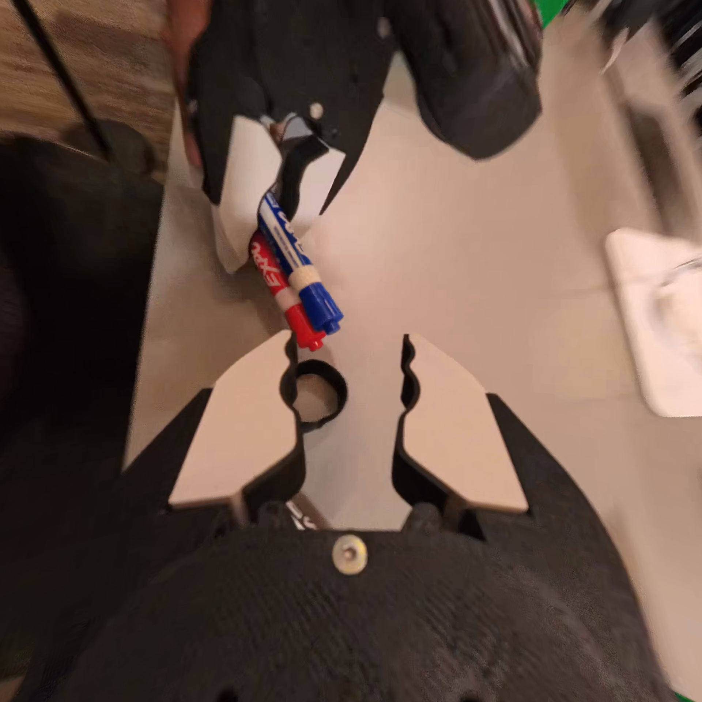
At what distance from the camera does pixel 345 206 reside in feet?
0.859

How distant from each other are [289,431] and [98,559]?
0.136 ft

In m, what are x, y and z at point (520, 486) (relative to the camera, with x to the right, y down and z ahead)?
(0.038, 0.030, 0.066)

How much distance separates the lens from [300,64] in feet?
0.383

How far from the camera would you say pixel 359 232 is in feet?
0.851

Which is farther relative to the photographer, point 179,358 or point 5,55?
point 5,55

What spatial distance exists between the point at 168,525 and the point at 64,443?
256 mm

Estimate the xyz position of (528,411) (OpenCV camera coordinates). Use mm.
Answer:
(160, 55, 265)

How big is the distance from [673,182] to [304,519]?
67.7cm

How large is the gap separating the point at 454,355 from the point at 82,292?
0.332 metres

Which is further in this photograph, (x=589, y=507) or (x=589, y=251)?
(x=589, y=251)

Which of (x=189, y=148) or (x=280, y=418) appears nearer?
(x=280, y=418)

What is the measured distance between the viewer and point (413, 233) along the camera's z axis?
0.906 feet

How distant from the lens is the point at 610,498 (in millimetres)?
268

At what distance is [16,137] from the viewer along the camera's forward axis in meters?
0.269

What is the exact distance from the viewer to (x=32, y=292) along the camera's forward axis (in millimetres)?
233

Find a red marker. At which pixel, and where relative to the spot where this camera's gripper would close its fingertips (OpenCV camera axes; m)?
[279, 285], offset (-0.042, -0.032, 0.028)

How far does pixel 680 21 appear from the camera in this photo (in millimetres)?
1389

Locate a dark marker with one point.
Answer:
(304, 520)
